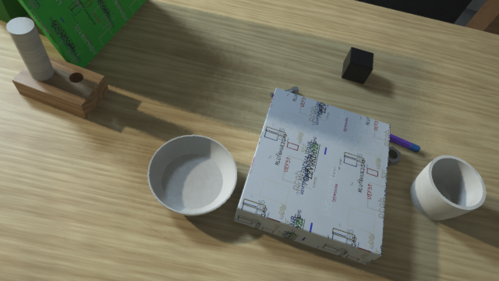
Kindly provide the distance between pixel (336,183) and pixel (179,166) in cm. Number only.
15.5

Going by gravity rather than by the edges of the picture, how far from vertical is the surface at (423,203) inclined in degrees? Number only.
8

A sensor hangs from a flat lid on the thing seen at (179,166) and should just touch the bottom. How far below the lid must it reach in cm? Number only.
1.8

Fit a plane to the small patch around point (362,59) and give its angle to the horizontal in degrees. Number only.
0

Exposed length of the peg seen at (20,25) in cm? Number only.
6.1

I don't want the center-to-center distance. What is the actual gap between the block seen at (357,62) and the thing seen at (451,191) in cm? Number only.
13.4

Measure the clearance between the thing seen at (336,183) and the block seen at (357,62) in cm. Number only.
8.0

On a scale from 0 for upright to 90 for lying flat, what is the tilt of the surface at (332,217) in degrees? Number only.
90

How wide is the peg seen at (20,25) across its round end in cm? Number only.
2.2

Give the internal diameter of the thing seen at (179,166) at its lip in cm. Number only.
8.1

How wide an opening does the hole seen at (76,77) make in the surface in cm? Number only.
1.4

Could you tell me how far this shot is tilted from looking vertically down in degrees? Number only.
33

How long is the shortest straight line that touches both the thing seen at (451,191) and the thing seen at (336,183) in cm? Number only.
3.7

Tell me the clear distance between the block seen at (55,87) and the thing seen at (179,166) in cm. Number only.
9.1

